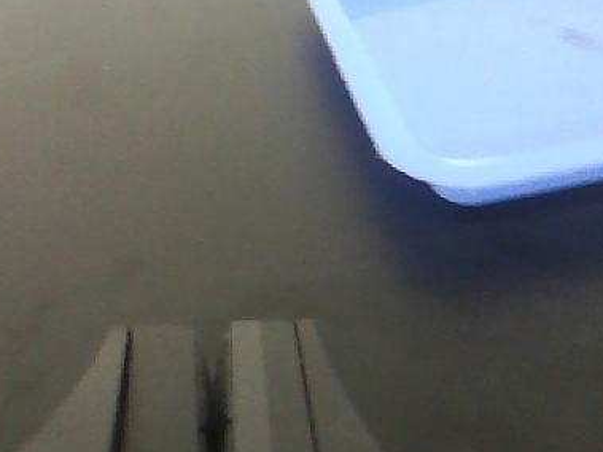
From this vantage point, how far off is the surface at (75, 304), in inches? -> ~11.7 in.
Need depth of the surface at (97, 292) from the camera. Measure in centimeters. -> ~30.2 cm.
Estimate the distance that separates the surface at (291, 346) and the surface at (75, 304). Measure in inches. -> ~8.4 in.
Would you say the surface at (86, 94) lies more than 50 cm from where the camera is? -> No.
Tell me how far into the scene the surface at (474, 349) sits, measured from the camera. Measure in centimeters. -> ~26.4 cm.
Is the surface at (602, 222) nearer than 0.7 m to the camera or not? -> Yes.
